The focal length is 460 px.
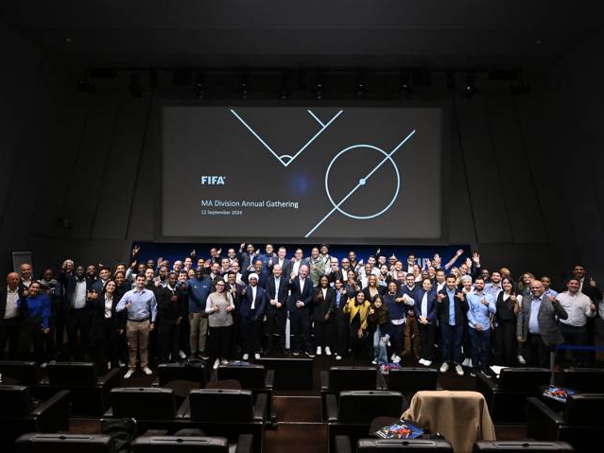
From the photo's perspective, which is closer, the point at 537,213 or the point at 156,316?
the point at 156,316

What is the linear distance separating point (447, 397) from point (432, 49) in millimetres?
8132

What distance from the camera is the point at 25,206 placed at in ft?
33.1

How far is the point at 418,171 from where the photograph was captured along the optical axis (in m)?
10.6

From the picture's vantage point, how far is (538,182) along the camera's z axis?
37.0 ft

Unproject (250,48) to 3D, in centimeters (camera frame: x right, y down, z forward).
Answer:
(-109, -379, 971)

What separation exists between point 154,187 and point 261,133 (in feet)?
9.06

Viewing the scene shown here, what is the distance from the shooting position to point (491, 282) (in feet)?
26.2

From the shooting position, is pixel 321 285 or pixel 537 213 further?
pixel 537 213

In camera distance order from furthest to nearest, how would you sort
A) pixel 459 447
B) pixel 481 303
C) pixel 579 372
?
pixel 481 303 → pixel 579 372 → pixel 459 447

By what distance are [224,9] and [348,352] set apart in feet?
20.9

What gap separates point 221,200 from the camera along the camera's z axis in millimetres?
10490

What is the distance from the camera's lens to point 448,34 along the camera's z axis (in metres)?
9.04

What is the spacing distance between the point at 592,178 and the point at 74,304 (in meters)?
10.2

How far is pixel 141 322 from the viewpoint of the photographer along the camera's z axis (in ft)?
21.6

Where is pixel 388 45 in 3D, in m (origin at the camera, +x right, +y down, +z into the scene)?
(1.82, -3.77, 9.53)

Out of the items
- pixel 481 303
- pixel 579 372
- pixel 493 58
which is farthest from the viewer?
pixel 493 58

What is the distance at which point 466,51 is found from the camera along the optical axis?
978 centimetres

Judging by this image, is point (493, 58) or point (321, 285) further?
point (493, 58)

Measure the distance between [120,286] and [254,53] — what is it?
5.84 meters

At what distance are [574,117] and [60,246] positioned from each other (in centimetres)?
1223

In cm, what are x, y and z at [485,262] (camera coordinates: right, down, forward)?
(444, 87, 1107)

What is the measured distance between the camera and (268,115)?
10.6 metres
